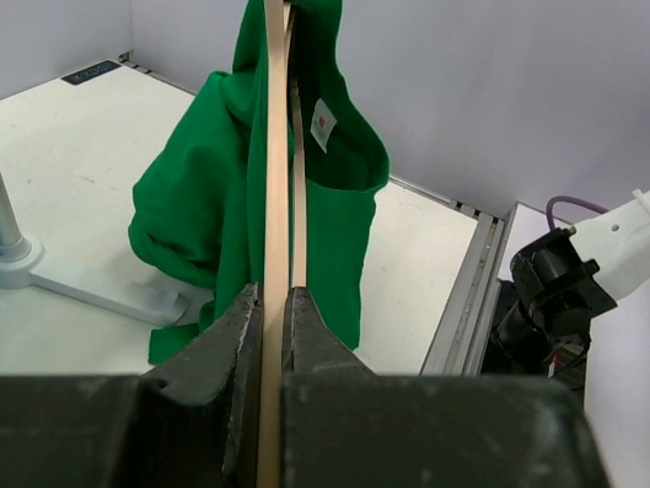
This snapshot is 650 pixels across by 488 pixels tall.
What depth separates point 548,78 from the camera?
0.652 m

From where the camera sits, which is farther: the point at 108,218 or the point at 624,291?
the point at 108,218

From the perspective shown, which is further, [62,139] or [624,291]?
[62,139]

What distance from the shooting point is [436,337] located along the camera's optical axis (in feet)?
1.801

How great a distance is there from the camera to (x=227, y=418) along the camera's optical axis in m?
0.069

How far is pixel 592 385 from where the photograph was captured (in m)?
0.551

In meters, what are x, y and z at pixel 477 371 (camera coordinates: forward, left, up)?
(0.520, -0.161, -0.135)

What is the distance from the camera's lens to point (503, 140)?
722 millimetres

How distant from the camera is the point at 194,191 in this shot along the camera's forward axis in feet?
1.183

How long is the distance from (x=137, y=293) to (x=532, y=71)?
1.877 ft

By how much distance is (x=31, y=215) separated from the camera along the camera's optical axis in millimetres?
540

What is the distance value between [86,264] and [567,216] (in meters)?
0.675

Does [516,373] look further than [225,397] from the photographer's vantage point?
Yes

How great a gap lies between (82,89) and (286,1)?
0.651 meters

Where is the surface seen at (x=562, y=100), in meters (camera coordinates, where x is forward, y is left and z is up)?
(0.660, -0.317, 0.193)

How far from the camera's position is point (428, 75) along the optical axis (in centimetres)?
71.1
